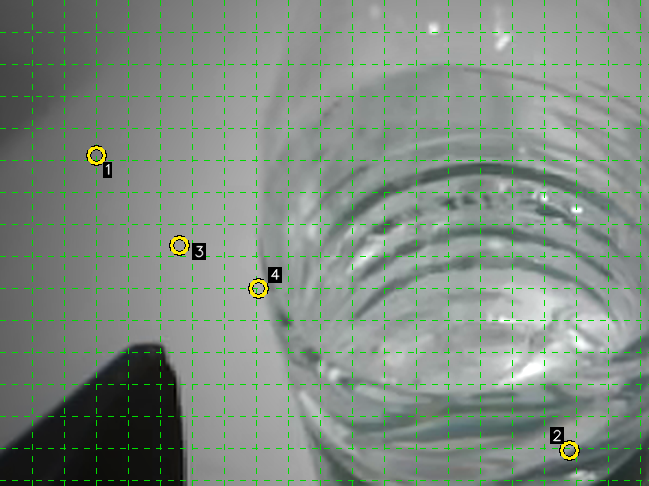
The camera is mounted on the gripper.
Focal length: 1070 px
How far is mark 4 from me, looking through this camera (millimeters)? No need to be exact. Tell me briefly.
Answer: About 282 mm.
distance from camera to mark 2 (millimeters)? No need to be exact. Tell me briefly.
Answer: 140 mm or so.
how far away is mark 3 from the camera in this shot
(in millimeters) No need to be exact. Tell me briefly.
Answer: Approximately 297 mm.
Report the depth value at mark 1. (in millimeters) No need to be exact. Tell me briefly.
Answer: 325 mm or so.
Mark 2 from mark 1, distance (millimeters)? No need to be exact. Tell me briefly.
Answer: Approximately 217 mm.
